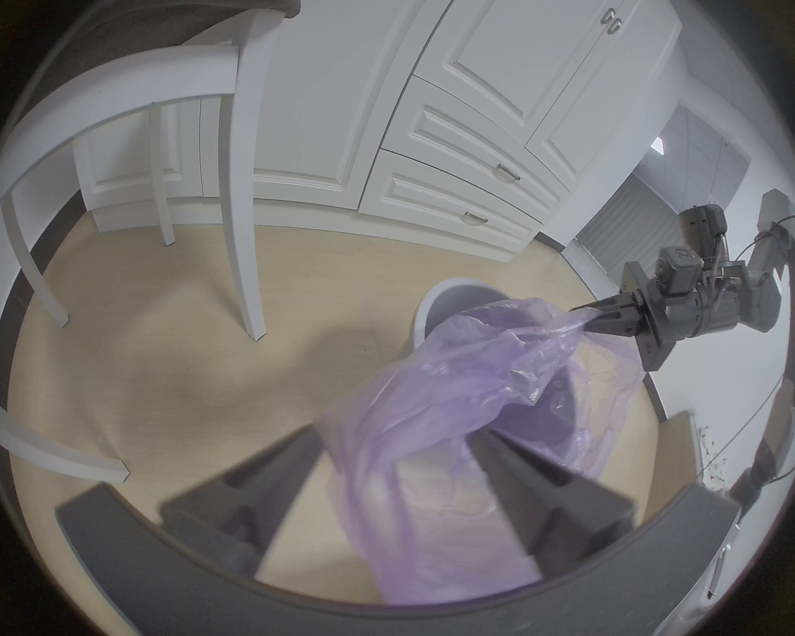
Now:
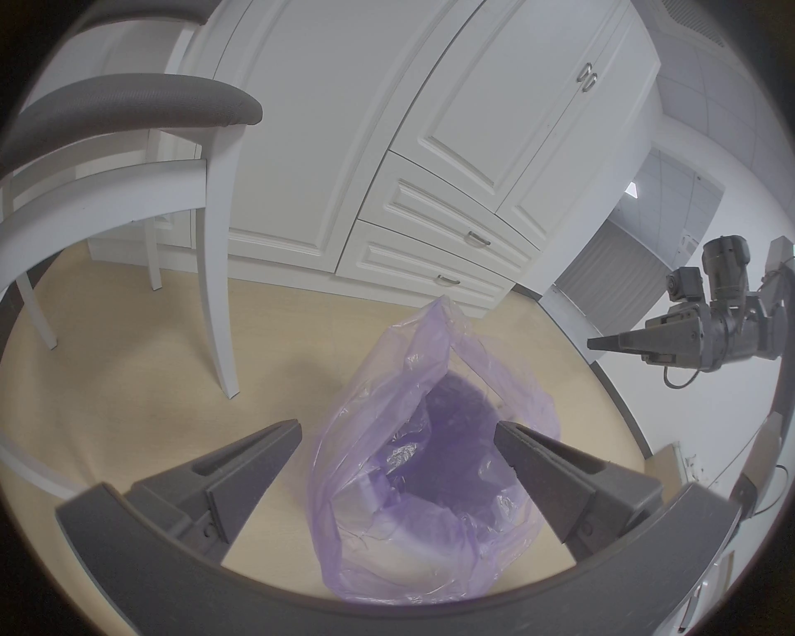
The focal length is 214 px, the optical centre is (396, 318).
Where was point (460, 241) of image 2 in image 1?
[489, 174]
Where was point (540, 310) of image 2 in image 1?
[563, 261]
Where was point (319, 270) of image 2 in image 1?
[341, 207]
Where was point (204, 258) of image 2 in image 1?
[229, 157]
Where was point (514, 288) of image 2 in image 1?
[538, 236]
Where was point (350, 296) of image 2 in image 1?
[373, 236]
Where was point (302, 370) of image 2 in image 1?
[331, 308]
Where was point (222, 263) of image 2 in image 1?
[248, 164]
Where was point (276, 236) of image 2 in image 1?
[293, 172]
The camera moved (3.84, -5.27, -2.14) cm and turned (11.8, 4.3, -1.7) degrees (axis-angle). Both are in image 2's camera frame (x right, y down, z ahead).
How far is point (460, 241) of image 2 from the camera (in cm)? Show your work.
Same point in image 1: (489, 174)
Lens distortion: too large to triangulate
Depth by eye ≈ 65.7 cm
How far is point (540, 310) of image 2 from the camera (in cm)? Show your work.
Same point in image 1: (563, 261)
Lens distortion: too large to triangulate
Depth by eye ≈ 202.2 cm
